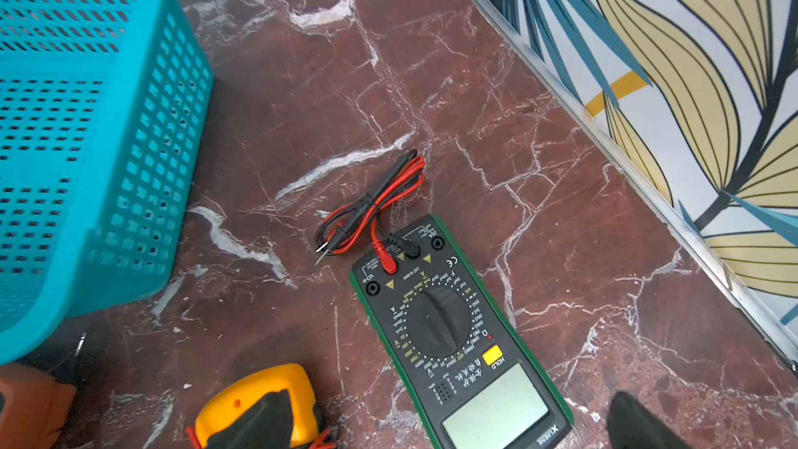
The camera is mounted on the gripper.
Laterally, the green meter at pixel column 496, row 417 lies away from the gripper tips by 3 centimetres to the right.
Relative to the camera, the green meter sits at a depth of 22 centimetres.
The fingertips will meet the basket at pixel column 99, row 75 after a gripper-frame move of 33 centimetres to the left, 6 centimetres up and 27 centimetres forward.
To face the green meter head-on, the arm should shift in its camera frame down.
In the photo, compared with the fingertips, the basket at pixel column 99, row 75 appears higher.
